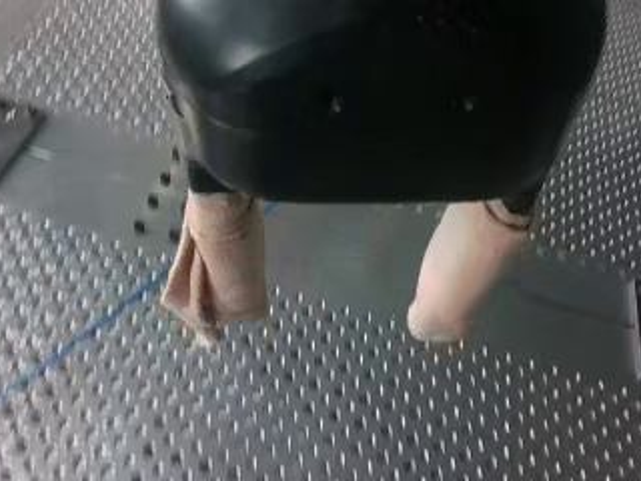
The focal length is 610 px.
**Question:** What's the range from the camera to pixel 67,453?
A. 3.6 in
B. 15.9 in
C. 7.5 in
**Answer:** B.

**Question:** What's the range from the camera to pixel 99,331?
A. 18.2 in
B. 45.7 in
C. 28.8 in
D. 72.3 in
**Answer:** A.

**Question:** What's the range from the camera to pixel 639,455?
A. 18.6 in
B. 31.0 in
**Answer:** A.

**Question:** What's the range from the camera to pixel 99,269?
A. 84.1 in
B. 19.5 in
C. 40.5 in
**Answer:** B.

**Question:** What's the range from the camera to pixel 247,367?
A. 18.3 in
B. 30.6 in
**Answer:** A.

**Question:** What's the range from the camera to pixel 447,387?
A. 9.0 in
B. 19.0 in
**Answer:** B.

